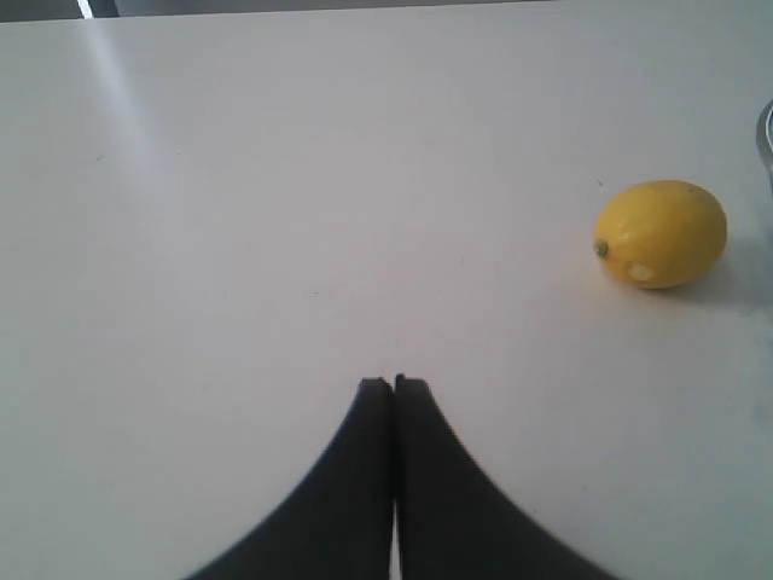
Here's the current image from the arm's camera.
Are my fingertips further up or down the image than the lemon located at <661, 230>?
The fingertips are further down in the image.
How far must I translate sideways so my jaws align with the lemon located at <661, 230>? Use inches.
5.1 inches to the right.
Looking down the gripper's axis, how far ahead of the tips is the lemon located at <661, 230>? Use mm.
The lemon located at <661, 230> is 173 millimetres ahead.
